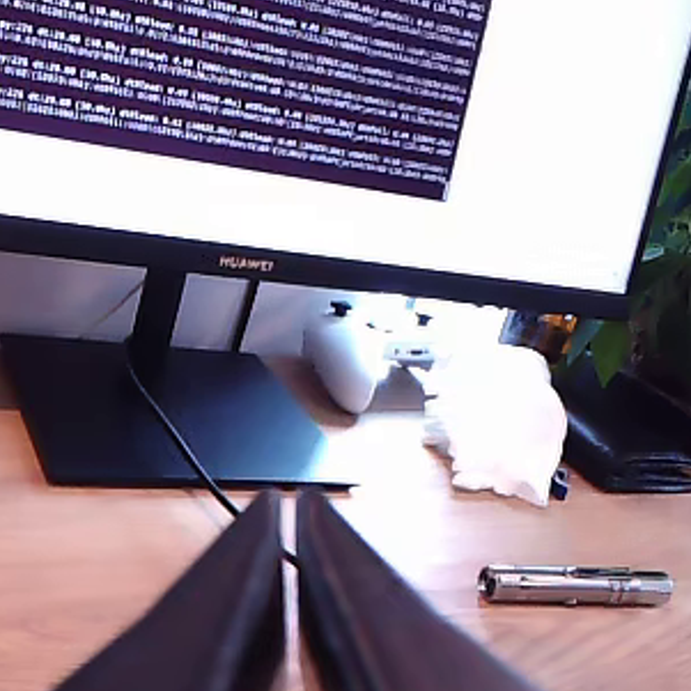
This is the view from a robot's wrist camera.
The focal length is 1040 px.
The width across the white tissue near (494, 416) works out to 9.0 cm.
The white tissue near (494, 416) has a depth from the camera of 67.5 cm.
